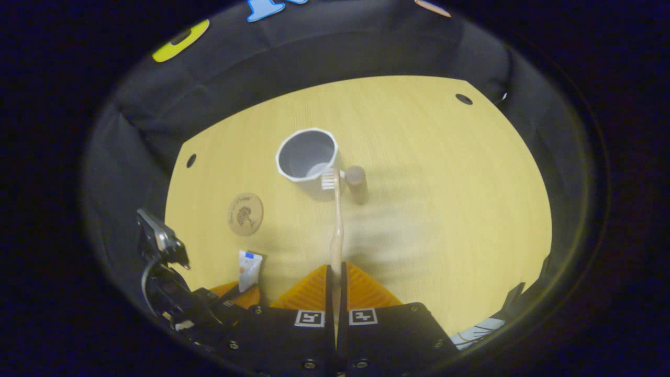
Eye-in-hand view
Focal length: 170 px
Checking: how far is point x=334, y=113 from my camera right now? Roughly 0.329 m.
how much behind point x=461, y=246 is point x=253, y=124 Roughly 0.149 m.
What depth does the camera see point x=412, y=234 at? Roughly 0.232 m.
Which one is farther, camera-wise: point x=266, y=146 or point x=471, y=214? Point x=266, y=146.
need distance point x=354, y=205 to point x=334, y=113 Roughly 0.237 m.
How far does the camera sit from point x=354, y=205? Roughly 0.262 m.
